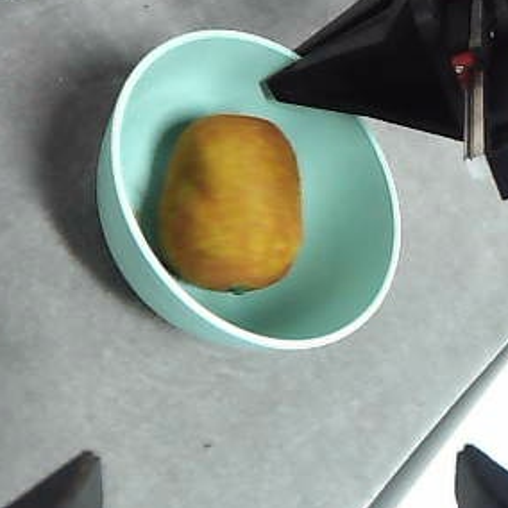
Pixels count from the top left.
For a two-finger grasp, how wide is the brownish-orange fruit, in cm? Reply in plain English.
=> Approximately 5.3cm.
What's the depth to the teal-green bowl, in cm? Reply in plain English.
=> I'd estimate 31.6cm.
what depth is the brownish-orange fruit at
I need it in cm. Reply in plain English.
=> Its depth is about 29.1cm.
